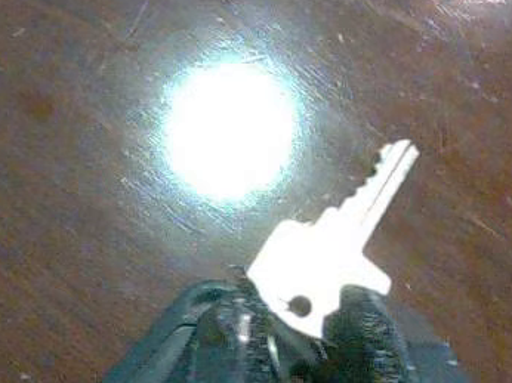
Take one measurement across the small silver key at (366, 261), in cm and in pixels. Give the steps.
True size ≈ 2.0 cm
Edge pixels: (328, 209), (388, 291)
Size in the image = √((388 − 328)² + (291 − 209)²) = 102 px
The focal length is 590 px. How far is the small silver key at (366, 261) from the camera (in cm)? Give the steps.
Distance from the camera = focal length × true size / size in the image = 590 × 2.0 / 102 = 11.6 cm
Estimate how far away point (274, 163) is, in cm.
12.0
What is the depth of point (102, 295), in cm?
10.6
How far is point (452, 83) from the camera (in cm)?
12.6
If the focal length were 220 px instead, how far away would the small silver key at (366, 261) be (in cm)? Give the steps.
Distance from the camera = focal length × true size / size in the image = 220 × 2.0 / 102 = 4.3 cm
